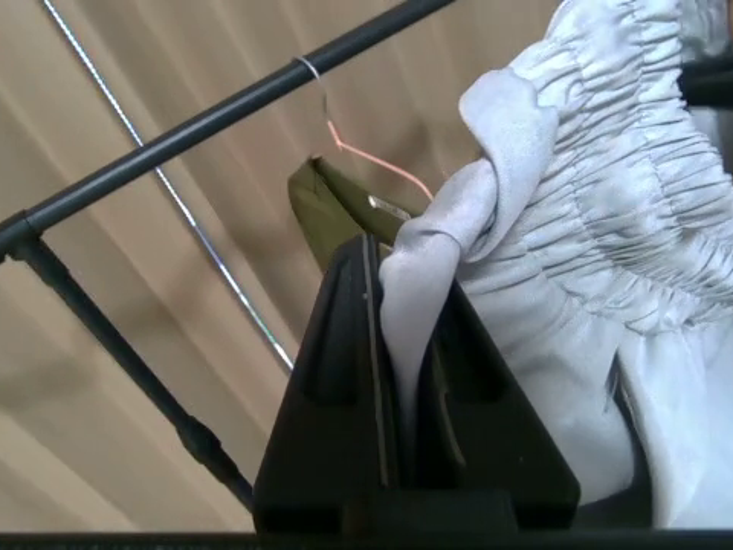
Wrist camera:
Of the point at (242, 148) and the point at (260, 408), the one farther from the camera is the point at (260, 408).
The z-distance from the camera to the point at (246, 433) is 803 millimetres.
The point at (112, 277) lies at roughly 621 millimetres from the camera.
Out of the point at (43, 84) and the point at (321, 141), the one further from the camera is the point at (321, 141).
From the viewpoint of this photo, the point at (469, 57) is 688 millimetres away.
